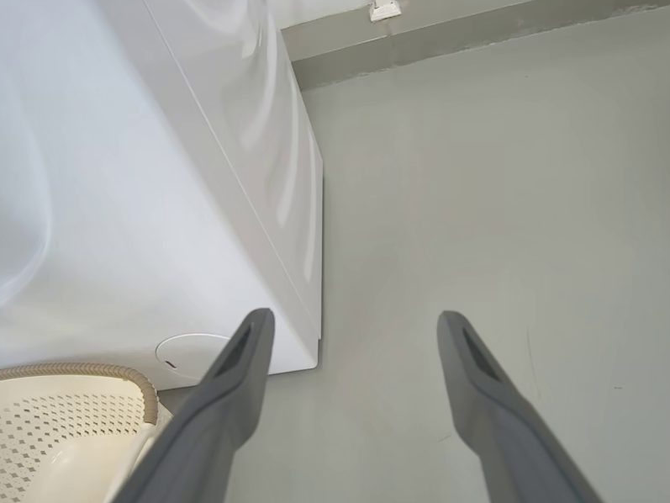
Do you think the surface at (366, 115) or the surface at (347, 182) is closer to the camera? The surface at (347, 182).
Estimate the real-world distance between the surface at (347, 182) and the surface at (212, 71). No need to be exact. 40 cm.
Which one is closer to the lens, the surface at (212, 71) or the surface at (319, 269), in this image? The surface at (212, 71).
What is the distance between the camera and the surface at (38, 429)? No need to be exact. 48 cm.
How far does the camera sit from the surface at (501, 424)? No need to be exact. 7 cm.
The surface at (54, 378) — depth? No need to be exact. 42 cm.
